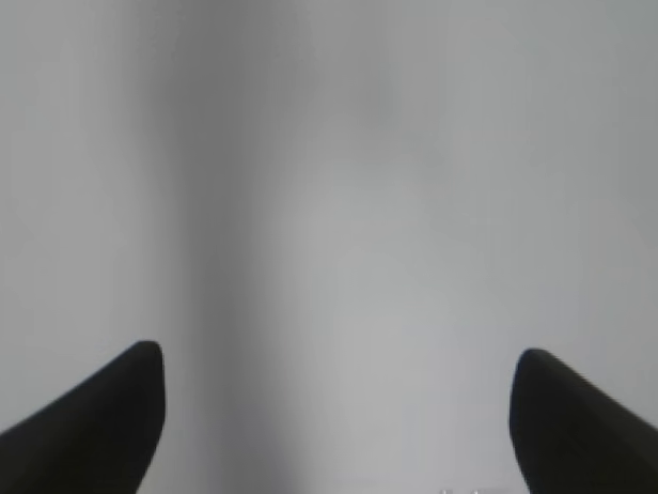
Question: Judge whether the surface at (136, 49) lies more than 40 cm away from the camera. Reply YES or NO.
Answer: NO

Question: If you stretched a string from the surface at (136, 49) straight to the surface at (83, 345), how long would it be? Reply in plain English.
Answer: The straight-line distance between the surface at (136, 49) and the surface at (83, 345) is 17.0 cm.

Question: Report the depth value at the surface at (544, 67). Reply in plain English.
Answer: The estimated depth of the surface at (544, 67) from the camera is 28.7 cm.

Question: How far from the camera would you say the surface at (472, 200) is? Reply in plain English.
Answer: Measured from the camera, the surface at (472, 200) is 29.6 cm away.

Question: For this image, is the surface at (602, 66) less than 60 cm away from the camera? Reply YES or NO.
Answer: YES

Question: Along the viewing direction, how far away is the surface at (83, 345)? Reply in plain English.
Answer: From the viewpoint of this photo, the surface at (83, 345) is 30.8 cm away.

